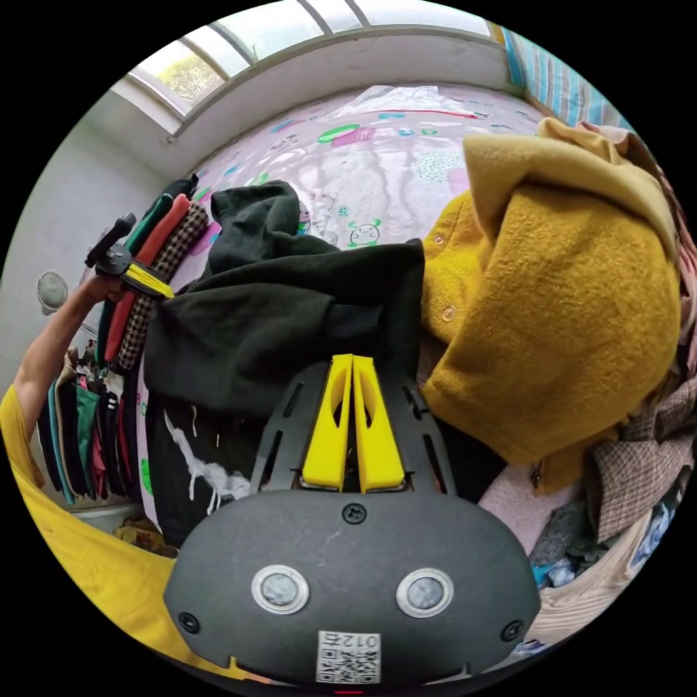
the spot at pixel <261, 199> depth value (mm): 366
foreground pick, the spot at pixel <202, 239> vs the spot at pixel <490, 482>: spot at pixel <490, 482>
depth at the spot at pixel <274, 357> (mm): 223
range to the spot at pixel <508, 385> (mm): 123
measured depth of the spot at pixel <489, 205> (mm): 101
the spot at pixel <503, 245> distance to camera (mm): 90
